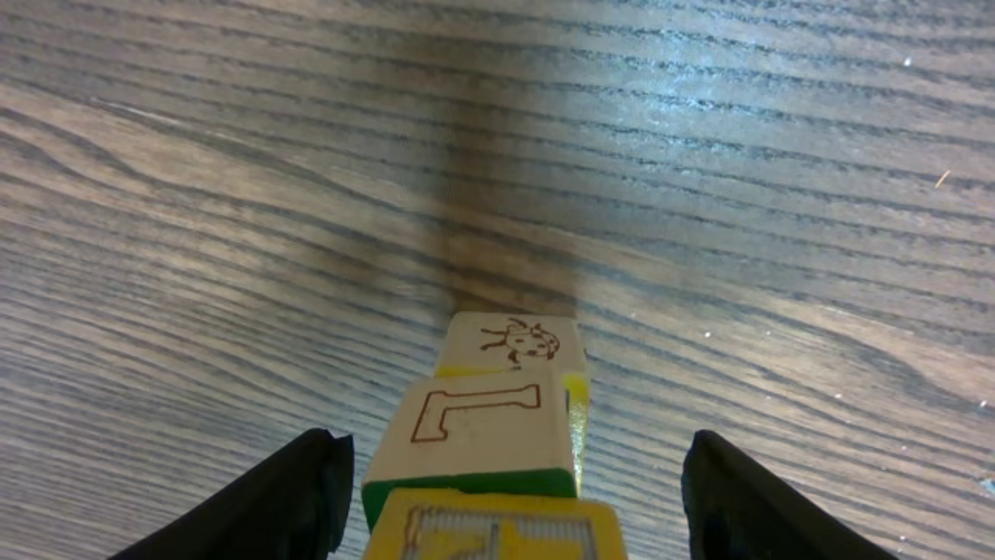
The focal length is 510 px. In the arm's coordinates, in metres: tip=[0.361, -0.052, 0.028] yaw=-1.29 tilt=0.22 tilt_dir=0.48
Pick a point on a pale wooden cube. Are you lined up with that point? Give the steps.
Pale wooden cube: pixel (474, 441)
Where the gripper would land: (502, 381)
Gap right in the picture ≈ -0.002 m
Gap up in the picture ≈ 0.015 m (measured parallel to the ground, though from here the point appears below the landing spot)
Picture right, in the arm's axes = (cos(yaw), sin(yaw)) = (cos(-1.29), sin(-1.29)) = (0.277, -0.961)
Picture up, in the arm's axes = (-sin(yaw), cos(yaw)) = (0.961, 0.277)
Move = gap right × picture right + gap up × picture up = -0.002 × (0.277, -0.961) + 0.015 × (0.961, 0.277) = (0.014, 0.006) m
Target = tip + move = (0.361, -0.052) + (0.014, 0.006) = (0.375, -0.046) m
Length of the move = √(0.014² + 0.006²) = 0.015 m
Lined up (within 0.02 m)? 0.015 < 0.02, so yes
